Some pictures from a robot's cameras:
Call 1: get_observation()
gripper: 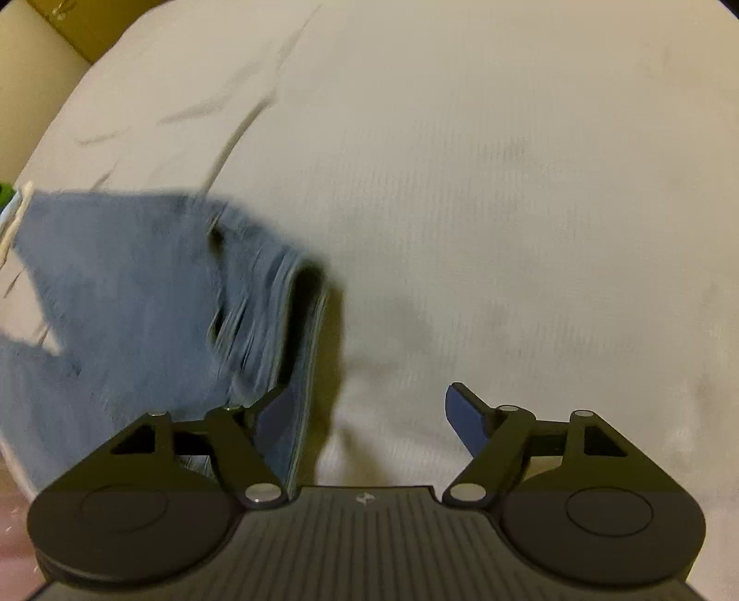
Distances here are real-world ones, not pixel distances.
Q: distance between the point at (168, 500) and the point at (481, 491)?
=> 5.9 cm
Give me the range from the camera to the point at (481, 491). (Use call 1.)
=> 5.7 cm
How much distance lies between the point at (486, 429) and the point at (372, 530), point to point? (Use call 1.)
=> 5.6 cm
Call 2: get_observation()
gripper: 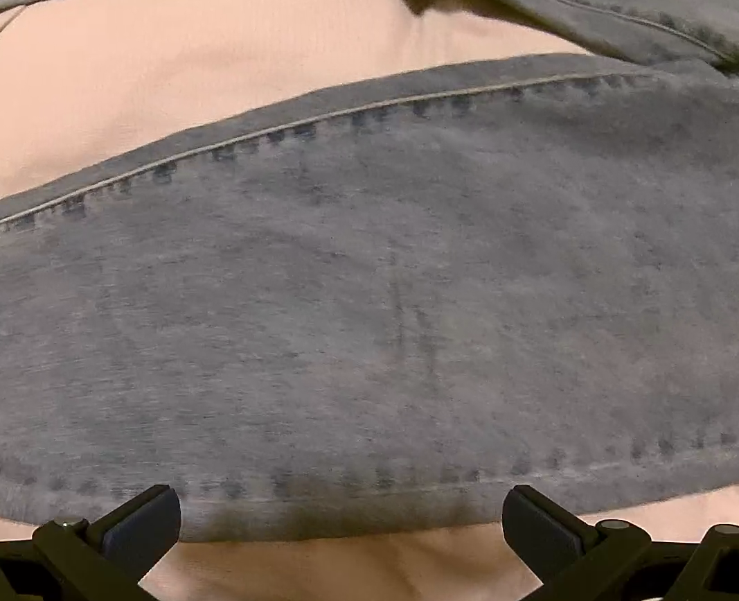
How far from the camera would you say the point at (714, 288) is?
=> 19.9 cm
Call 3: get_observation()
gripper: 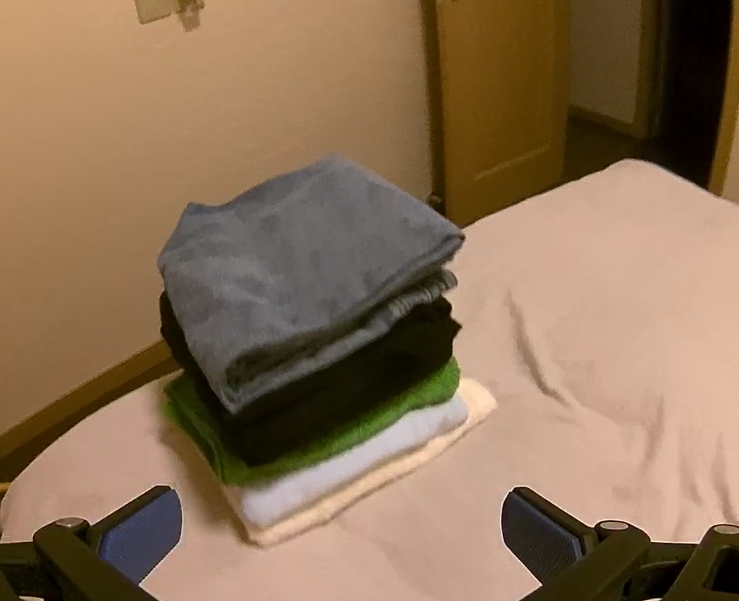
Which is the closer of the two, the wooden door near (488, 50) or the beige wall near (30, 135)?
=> the beige wall
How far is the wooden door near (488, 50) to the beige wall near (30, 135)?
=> 158.4 cm
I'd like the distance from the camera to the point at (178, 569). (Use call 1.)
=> 3.4 cm
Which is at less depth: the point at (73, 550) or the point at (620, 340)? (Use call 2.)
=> the point at (73, 550)
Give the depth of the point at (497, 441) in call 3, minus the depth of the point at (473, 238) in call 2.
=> 36.4 cm
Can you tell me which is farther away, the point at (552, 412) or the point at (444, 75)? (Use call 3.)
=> the point at (444, 75)
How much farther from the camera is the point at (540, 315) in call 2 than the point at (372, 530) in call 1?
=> 15.1 cm
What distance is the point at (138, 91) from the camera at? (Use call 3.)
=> 123.0 cm
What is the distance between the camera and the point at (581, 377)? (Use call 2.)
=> 19.4 cm
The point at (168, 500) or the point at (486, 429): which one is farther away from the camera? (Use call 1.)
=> the point at (486, 429)
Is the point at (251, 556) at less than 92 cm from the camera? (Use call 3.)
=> yes
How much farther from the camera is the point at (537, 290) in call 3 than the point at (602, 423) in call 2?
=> 57.6 cm
